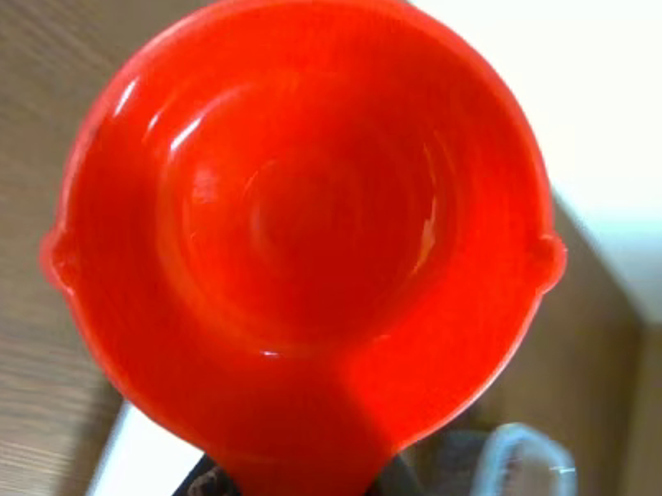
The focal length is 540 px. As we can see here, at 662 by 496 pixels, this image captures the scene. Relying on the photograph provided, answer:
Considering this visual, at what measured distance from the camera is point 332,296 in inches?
4.04

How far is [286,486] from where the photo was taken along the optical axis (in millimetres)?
72

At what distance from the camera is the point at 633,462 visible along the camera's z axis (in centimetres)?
88.3

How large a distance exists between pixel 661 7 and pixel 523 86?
13.8 centimetres

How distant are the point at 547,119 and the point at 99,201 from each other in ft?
1.885

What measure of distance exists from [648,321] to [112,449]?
0.966 meters

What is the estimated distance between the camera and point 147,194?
8.6 cm

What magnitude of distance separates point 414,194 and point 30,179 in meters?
0.233

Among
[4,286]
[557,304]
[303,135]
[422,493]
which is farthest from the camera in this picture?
[557,304]

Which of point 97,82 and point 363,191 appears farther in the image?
point 97,82

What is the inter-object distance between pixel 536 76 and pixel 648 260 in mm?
406

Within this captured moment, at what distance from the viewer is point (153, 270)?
8.7 cm

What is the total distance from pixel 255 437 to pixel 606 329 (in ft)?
2.826

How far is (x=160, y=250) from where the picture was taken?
8.9 cm

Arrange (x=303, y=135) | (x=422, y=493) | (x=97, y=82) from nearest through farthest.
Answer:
(x=422, y=493), (x=303, y=135), (x=97, y=82)

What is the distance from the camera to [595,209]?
69.9cm

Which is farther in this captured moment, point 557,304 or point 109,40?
point 557,304

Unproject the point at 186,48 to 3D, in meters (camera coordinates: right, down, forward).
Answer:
(-0.021, -0.029, 0.079)

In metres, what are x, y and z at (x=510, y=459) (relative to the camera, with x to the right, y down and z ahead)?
(0.156, 0.185, 0.465)

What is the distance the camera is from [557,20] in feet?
1.500

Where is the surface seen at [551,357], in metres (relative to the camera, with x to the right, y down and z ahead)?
(0.278, 0.138, 0.678)

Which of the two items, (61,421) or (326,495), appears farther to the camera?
(61,421)

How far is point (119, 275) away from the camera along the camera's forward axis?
7.8 cm
